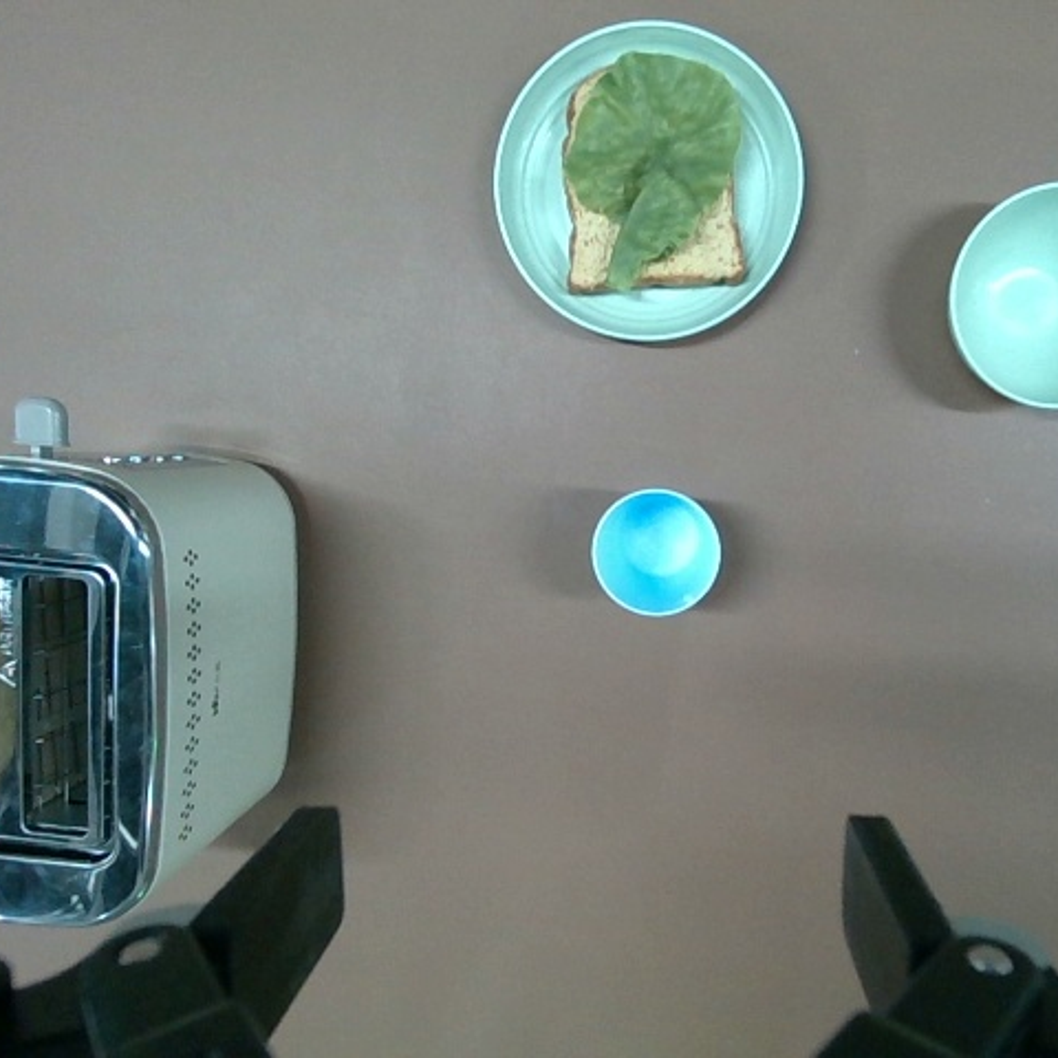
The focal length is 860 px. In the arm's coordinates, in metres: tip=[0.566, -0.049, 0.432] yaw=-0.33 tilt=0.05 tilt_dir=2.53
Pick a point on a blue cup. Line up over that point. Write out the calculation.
Blue cup: at (653, 541)
Where the gripper would land: (661, 584)
Offset right in the picture ~ -0.005 m
Offset up in the picture ~ 0.029 m
Picture right, in the arm's axes = (cos(yaw), sin(yaw)) = (cos(-0.33), sin(-0.33)) = (0.946, -0.324)
Picture up, in the arm's axes = (-sin(yaw), cos(yaw)) = (0.324, 0.946)
Move = offset right * picture right + offset up * picture up = -0.005 * (0.946, -0.324) + 0.029 * (0.324, 0.946) = (0.005, 0.029) m
New position = tip + move = (0.566, -0.049) + (0.005, 0.029) = (0.571, -0.020) m
Length of the move = sqrt(0.005**2 + 0.029**2) = 0.029 m
Lined up to begin with (within 0.02 m)? 0.029 >= 0.02, so no
